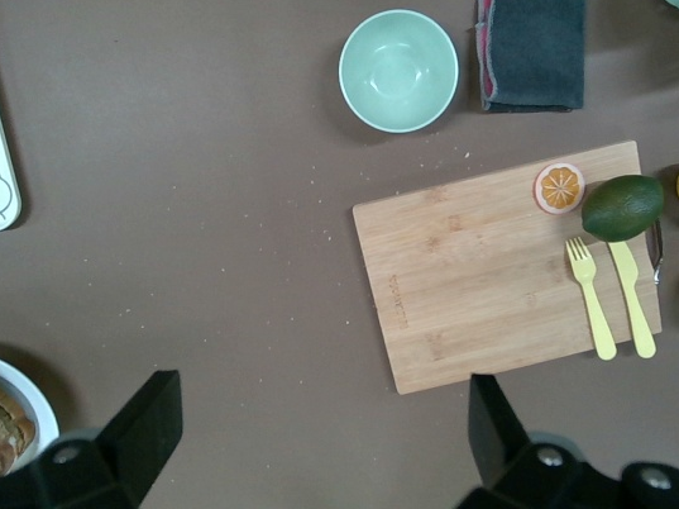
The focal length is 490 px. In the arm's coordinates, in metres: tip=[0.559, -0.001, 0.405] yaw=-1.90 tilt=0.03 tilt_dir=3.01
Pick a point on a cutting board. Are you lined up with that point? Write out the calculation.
Cutting board: at (476, 288)
Spot straight below the gripper: (347, 209)
Offset right in the image ≈ 0.149 m
Offset up in the image ≈ -0.093 m
Image right, in the arm's axes = (cos(yaw), sin(yaw)) = (cos(-1.90), sin(-1.90)) = (-0.323, -0.946)
Image up, in the arm's axes = (-sin(yaw), cos(yaw)) = (0.946, -0.323)
Move = offset right × image right + offset up × image up = 0.149 × (-0.323, -0.946) + (-0.093) × (0.946, -0.323) = (-0.136, -0.111) m
Goal = tip + move = (0.559, -0.001) + (-0.136, -0.111) = (0.423, -0.112) m
Distance to move = √((-0.136)² + (-0.111)²) = 0.176 m
Lined up (within 0.02 m)? 0.176 ≥ 0.02, so no
